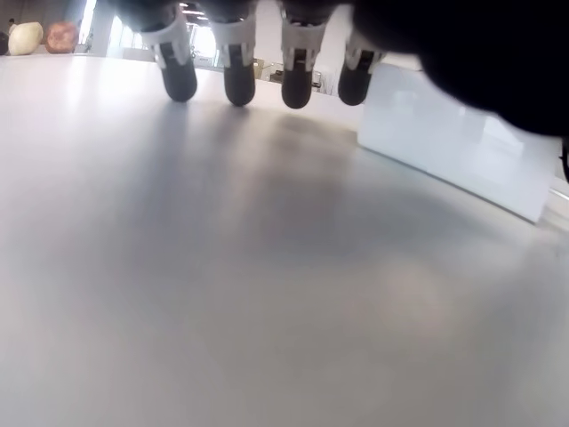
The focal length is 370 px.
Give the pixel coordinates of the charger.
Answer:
(454, 142)

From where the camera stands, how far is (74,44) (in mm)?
588
